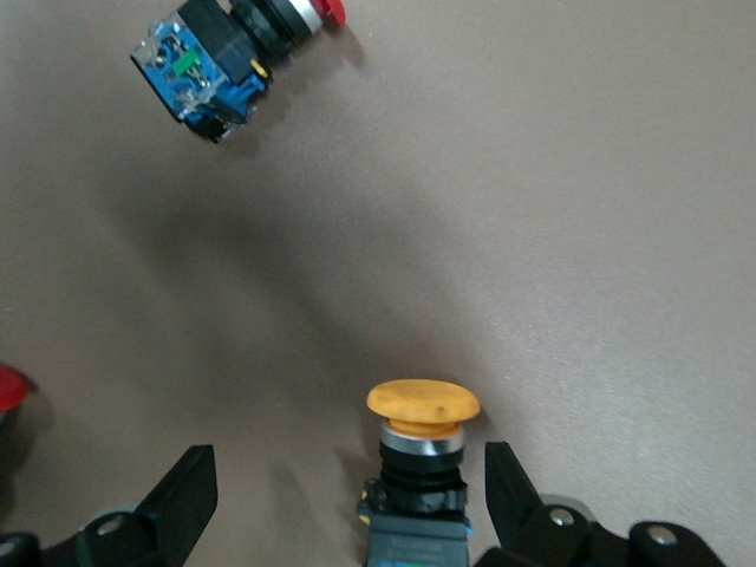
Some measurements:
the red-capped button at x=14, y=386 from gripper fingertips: 14.4 centimetres
